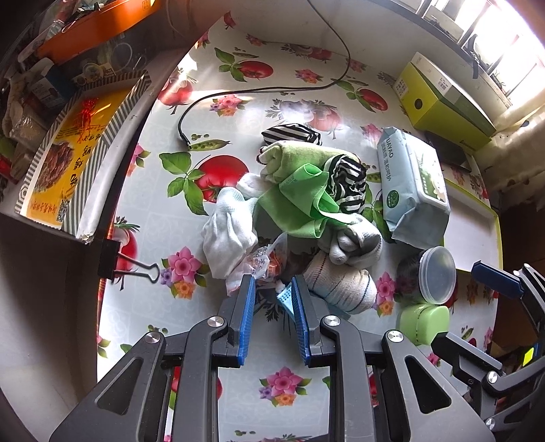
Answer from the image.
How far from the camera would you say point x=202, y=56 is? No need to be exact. 10 in
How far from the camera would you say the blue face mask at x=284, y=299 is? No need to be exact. 7 in
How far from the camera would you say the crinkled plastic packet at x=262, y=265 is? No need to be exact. 7 in
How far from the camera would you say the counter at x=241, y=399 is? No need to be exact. 7 in
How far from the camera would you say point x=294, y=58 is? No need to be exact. 14 in
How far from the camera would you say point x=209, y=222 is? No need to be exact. 8 in
